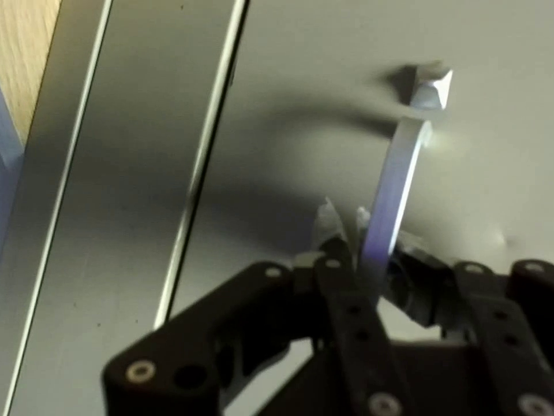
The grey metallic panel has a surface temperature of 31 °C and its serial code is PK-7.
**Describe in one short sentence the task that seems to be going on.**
A gripper seems to be reaching for a handle on a metallic surface.

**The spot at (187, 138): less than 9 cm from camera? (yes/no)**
No.

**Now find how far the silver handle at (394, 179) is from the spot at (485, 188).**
It comes to 5.2 cm.

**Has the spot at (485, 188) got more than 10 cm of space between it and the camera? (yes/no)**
Yes.

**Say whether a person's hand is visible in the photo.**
No, no hand is visible.

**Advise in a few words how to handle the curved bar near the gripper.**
Grip it firmly and pull steadily.

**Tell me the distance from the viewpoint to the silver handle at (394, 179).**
Estimated at 14.7 cm.

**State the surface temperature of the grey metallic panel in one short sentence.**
The panel's surface temperature is 31 °C.

